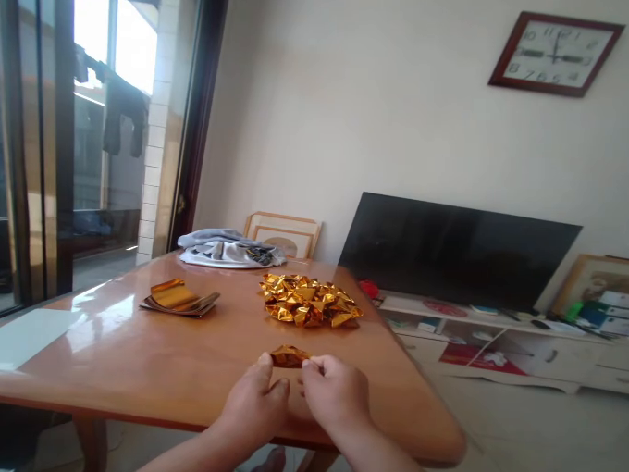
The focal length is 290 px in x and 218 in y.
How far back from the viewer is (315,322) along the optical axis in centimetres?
69.2

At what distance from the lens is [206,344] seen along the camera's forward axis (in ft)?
1.73

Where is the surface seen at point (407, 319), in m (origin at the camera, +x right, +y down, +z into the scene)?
(0.561, 0.682, 1.819)

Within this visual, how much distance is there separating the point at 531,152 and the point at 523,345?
59.76 inches

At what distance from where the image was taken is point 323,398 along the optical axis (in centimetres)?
31.4

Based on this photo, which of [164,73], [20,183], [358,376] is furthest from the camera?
[164,73]

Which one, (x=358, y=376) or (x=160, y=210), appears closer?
(x=358, y=376)

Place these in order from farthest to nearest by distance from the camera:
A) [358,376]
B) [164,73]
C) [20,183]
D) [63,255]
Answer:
1. [164,73]
2. [63,255]
3. [20,183]
4. [358,376]

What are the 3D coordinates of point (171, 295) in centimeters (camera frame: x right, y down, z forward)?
(-34.3, 18.8, 65.4)

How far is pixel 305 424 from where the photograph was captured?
38.8 cm

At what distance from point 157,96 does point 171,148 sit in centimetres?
33.2

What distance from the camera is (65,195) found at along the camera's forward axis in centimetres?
81.1

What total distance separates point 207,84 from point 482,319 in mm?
2183

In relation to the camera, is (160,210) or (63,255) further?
(160,210)

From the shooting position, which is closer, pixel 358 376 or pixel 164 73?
pixel 358 376

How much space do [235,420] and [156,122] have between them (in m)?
1.84

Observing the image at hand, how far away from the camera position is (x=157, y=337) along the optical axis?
1.737 ft

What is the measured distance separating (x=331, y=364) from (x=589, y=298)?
2667mm

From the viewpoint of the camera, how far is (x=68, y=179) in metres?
0.80

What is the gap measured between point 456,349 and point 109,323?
2052 mm

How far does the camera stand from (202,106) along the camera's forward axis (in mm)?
1538

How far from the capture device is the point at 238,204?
6.246 ft

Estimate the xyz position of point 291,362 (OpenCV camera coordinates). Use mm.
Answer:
(-35, 246, 404)
